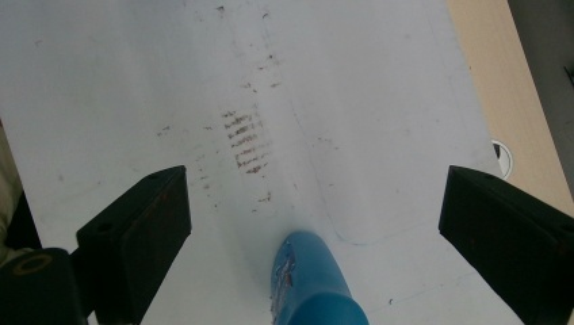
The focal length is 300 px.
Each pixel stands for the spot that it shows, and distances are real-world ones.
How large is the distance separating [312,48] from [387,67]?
0.288 feet

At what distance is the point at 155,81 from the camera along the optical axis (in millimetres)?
319

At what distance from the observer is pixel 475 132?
1.090 ft

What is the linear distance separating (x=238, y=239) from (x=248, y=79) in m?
0.175

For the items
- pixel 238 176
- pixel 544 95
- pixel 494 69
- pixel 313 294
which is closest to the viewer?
pixel 313 294

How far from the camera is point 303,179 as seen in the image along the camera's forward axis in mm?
324

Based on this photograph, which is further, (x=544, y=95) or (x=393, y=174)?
(x=544, y=95)

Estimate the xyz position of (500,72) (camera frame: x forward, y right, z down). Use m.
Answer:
(0.351, 0.257, -0.108)

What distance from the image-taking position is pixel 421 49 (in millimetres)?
331

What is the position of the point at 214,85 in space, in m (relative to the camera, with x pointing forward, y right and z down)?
(0.321, -0.079, -0.083)

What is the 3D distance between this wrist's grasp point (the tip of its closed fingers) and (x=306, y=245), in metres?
0.185

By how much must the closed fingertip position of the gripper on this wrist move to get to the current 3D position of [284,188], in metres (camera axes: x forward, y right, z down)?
(0.210, -0.011, 0.023)

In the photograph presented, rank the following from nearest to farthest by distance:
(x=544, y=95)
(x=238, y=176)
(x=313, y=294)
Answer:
(x=313, y=294) < (x=238, y=176) < (x=544, y=95)

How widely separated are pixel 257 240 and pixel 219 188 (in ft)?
0.228

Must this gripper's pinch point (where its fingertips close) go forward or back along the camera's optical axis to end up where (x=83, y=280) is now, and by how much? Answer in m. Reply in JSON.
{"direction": "back", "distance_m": 0.049}

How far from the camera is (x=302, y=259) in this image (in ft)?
0.819

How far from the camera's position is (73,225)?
0.314 m

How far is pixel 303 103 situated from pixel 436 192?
179 mm

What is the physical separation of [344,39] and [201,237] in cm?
26.9

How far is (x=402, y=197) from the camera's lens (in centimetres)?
32.8

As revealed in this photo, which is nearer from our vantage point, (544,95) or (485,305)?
(485,305)

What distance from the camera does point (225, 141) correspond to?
0.321 metres

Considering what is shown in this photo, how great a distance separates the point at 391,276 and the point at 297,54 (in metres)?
0.268

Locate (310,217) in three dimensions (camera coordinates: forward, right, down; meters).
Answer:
(0.324, 0.026, 0.061)

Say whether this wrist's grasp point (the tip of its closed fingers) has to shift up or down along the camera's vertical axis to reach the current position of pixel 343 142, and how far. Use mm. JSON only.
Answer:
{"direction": "up", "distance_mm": 28}

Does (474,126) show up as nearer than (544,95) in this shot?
Yes

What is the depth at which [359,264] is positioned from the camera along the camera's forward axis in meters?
0.325
